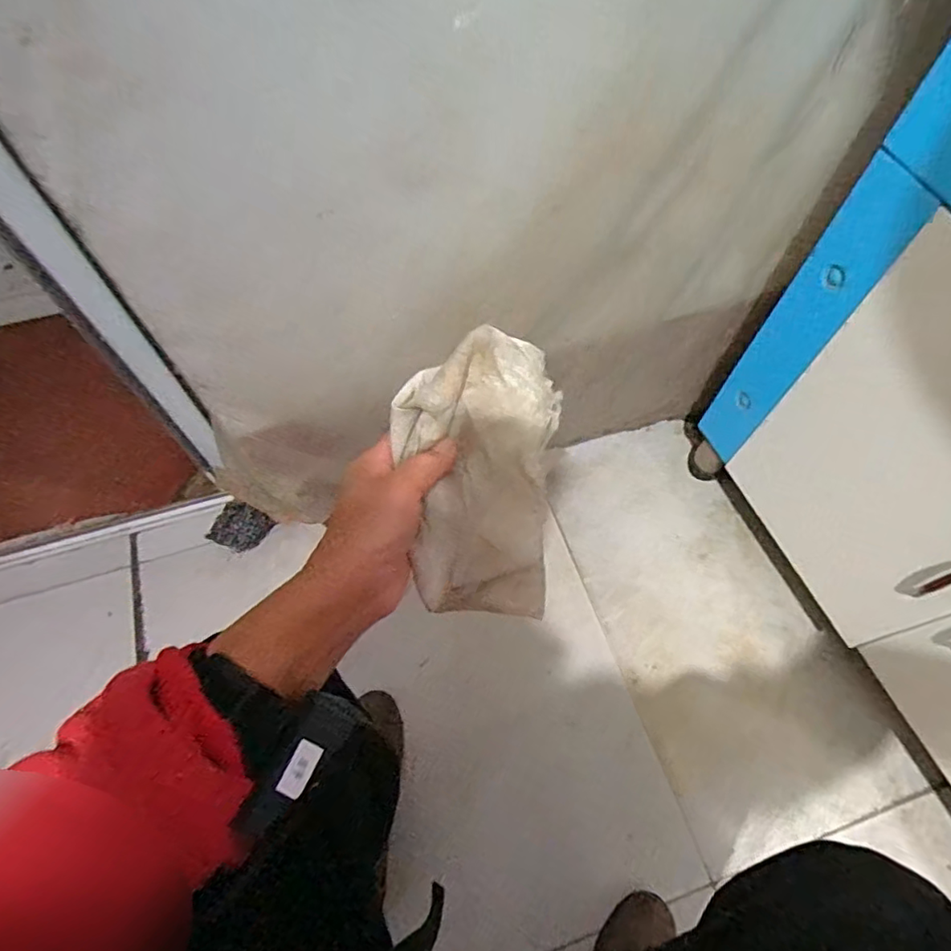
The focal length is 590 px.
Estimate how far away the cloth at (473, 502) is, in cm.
37.3
